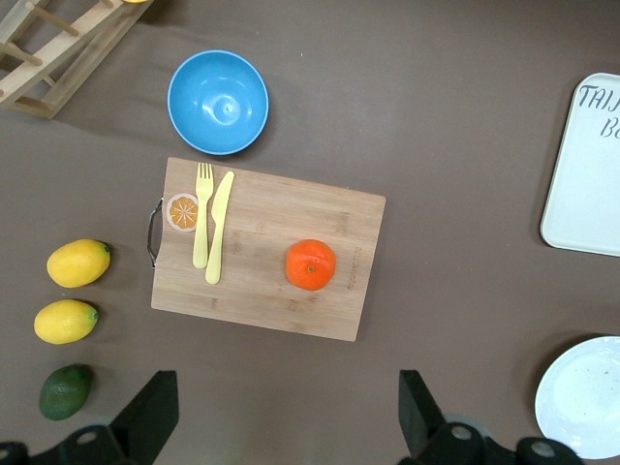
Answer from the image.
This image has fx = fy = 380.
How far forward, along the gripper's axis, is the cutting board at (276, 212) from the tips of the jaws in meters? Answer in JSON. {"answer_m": 0.414}
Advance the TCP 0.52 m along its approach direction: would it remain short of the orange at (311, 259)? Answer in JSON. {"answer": false}
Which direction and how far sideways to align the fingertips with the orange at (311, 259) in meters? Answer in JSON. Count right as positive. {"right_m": 0.007}
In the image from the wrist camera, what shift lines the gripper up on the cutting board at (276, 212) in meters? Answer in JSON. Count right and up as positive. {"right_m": -0.046, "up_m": 0.063}
